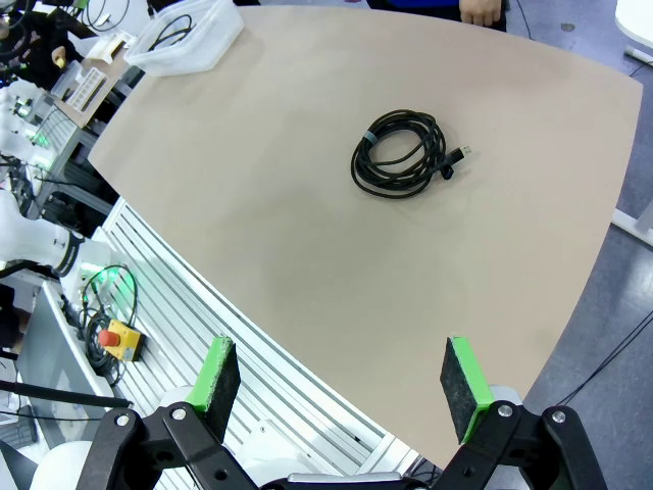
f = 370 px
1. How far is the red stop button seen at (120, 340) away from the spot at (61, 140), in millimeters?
1548 mm
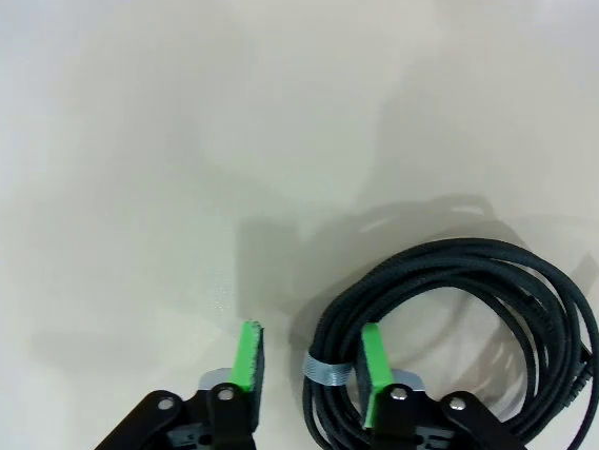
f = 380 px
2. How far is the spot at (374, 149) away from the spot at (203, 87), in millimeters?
71 mm
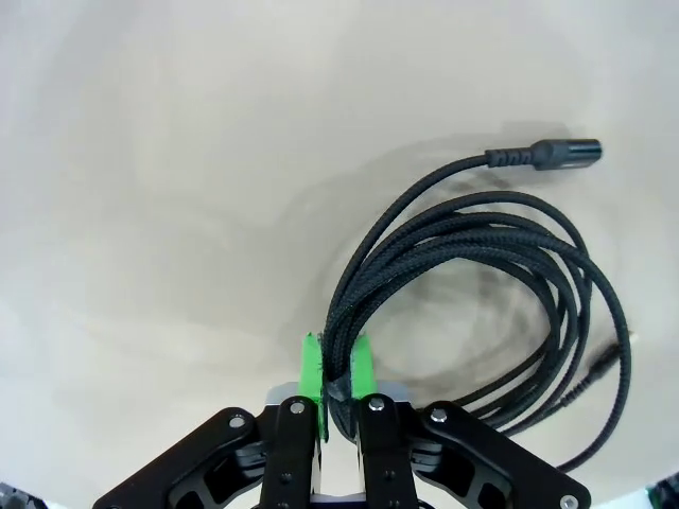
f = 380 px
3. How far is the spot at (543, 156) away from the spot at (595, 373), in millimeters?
132 mm
